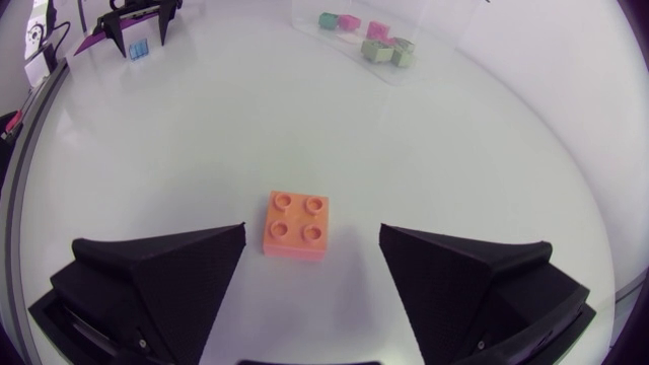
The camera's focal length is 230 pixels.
Prompt: I'd like the distance from the camera to the point at (354, 129).
[A] 2.8 inches
[B] 7.5 inches
[C] 1.7 inches
[D] 4.6 inches
Response: B

Prompt: What distance separates the orange brick at (295, 225) from the point at (333, 331)?
[A] 1.1 inches
[B] 2.4 inches
Response: B

Prompt: Identify the one closer to the camera: the point at (412, 287) or the orange brick at (295, 225).
[A] the orange brick at (295, 225)
[B] the point at (412, 287)
Response: B

Prompt: Need depth of the point at (362, 209) from the camera.
[A] 1.3 inches
[B] 2.8 inches
[C] 5.7 inches
Response: C

Prompt: How far does the camera sit from the point at (269, 227)?
[A] 4.3 inches
[B] 2.4 inches
Response: A

Prompt: Judging by depth only, is the point at (502, 117) nearer to the viewer than the point at (333, 331)?
[A] No
[B] Yes
Response: A

Prompt: What's the camera depth reading for the point at (224, 10)?
[A] 7.4 inches
[B] 16.2 inches
Response: B

Prompt: what's the real distance the point at (354, 129) to the point at (224, 10)
[A] 11.9 inches
[B] 18.5 inches
Response: B

